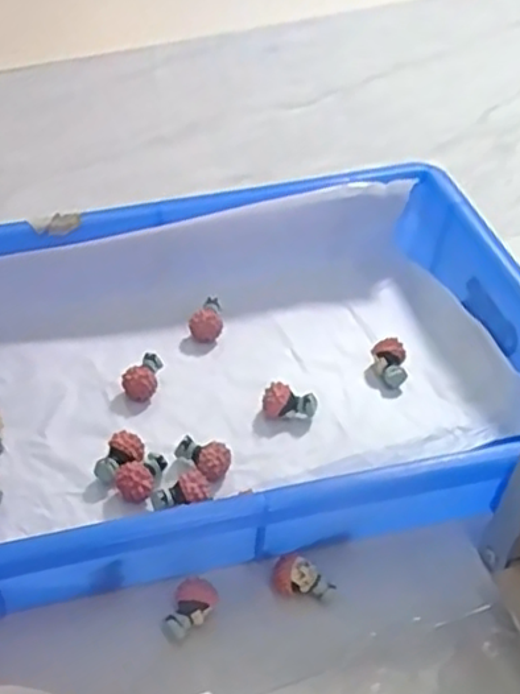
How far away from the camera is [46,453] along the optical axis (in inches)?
16.29

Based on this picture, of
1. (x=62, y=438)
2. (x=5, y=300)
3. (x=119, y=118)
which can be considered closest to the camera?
(x=62, y=438)

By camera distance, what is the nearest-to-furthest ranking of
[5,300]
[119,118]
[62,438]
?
[62,438] < [5,300] < [119,118]

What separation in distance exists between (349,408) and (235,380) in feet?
0.224

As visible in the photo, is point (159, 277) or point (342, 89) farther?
point (342, 89)

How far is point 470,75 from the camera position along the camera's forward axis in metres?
0.785

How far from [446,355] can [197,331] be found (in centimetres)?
15.2

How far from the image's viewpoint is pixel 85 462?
0.408 m

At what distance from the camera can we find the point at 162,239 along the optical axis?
490 millimetres

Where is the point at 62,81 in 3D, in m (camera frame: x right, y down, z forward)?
(-0.184, -0.236, 0.763)

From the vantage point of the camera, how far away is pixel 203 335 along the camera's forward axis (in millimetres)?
490

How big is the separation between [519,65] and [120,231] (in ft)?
1.566

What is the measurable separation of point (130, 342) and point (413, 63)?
464 mm

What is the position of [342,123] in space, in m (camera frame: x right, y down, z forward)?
(0.067, -0.184, 0.734)

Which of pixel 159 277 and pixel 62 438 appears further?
pixel 159 277

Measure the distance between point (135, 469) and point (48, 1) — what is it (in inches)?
42.80

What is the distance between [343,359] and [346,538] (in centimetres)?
13.6

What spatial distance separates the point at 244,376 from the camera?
0.471 metres

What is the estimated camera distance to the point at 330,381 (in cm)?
46.8

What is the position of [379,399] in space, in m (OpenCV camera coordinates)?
(0.068, 0.033, 0.463)

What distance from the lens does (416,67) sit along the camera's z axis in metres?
0.801

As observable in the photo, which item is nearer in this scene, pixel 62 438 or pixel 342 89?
pixel 62 438

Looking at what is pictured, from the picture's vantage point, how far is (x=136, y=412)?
1.454 feet
